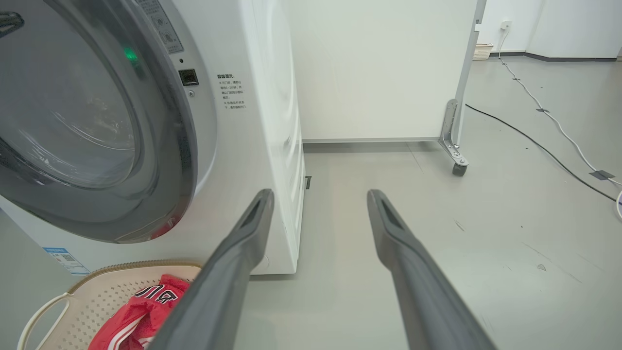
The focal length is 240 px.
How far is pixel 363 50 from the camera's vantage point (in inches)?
31.39

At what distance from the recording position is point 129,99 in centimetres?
26.6

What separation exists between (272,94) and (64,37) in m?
0.29

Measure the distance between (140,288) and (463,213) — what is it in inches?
34.08

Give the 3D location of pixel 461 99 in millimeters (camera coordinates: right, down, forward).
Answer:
(561, -280, 872)

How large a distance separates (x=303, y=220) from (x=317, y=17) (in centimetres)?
64.4

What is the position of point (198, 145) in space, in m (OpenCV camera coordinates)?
(-0.174, -0.046, 0.372)

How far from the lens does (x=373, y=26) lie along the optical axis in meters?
0.75

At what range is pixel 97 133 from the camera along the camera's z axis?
39.4 cm

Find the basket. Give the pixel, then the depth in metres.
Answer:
(84, 312), 0.428 metres

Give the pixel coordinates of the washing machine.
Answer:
(252, 145)

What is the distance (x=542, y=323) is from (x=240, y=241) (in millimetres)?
676

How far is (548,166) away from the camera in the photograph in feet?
2.93

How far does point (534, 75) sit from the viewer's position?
185.2 cm

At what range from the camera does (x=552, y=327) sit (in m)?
0.44

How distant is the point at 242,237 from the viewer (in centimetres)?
7.8

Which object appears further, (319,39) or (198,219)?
(319,39)

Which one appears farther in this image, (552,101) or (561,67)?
(561,67)
